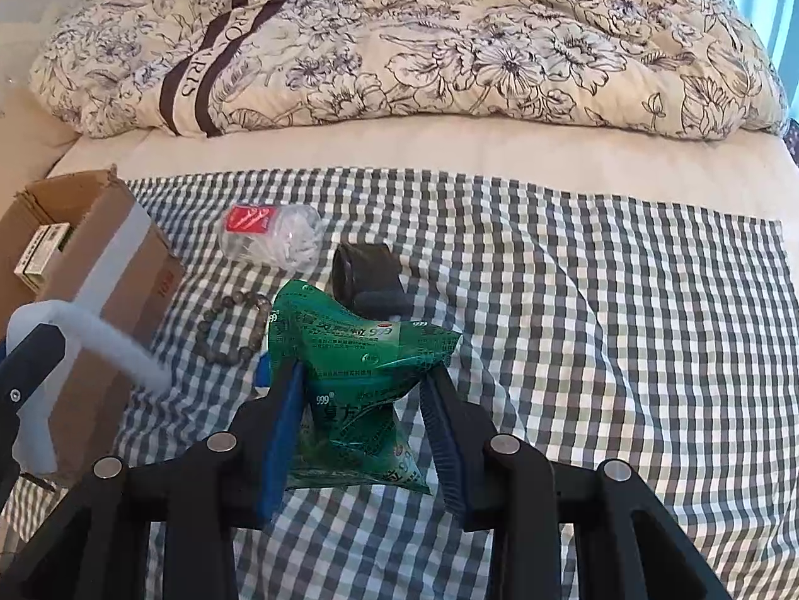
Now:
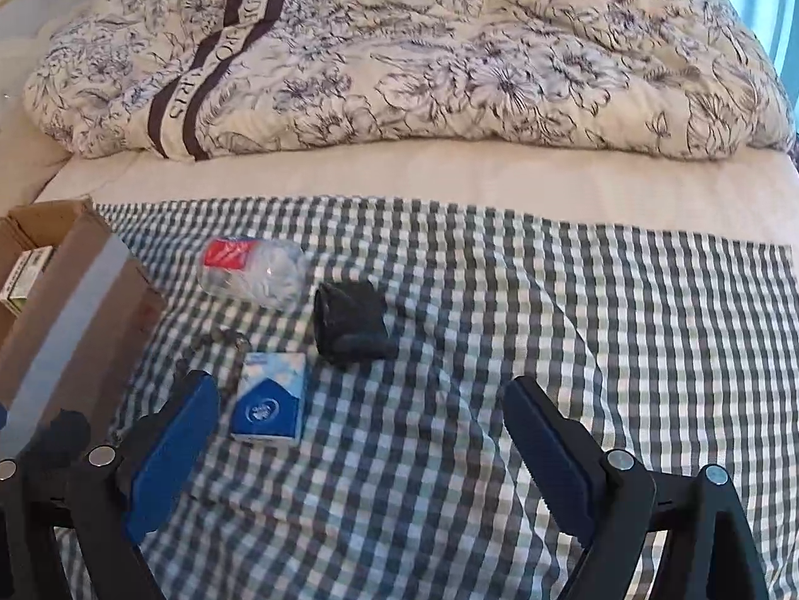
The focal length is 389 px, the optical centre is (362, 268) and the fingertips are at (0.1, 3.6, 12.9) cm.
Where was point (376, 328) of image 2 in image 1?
[393, 285]
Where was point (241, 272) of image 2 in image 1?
[263, 236]
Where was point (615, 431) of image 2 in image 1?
[616, 382]
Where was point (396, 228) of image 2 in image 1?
[407, 196]
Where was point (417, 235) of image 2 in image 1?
[428, 203]
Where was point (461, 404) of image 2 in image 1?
[473, 355]
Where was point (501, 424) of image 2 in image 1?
[510, 373]
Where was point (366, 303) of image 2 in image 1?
[383, 263]
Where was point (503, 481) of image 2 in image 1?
[514, 426]
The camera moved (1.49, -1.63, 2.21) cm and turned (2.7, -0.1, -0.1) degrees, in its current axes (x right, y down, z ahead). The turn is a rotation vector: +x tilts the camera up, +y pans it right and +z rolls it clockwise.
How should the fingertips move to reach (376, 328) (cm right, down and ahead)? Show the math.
In image 1: (393, 285)
Lens distortion: small
Without the rotation = (393, 285) rotated by (-2.7, 0.1, 0.1) degrees = (394, 303)
Disparity in y = 303 - 328 = -25 px
Pixels from centre = 303 - 268 = 35 px
Depth = (focal length * move down - pixels from centre * move ahead) / disparity = (389 * (-1.63) - 35 * 2.21) / (-25) = (-634.07 - 77.35) / (-25) = -711.42 / (-25) = 28.5 cm
Right of the camera = (x - centre x) * depth / focal length = (376 - 362) * 28.5 / 389 = 1.0 cm
Down from the camera = (y - centre y) * depth / focal length = (328 - 268) * 28.5 / 389 = 4.4 cm
From the fingertips = (right, down, depth) - fingertips = (1.0, 4.4, 28.5) - (0.1, 3.6, 12.9) = (0.9, 0.8, 15.6) cm
Between the fingers? no
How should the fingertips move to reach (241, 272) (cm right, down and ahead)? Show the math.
In image 1: (263, 236)
Lens distortion: too large to triangulate
Estimated depth ≈ 32.0 cm
Right of the camera ≈ -10.4 cm
Down from the camera ≈ 0.3 cm
From the fingertips = (right, down, depth) - fingertips = (-10.4, 0.3, 32.0) - (0.1, 3.6, 12.9) = (-10.5, -3.3, 19.1) cm
Between the fingers? no
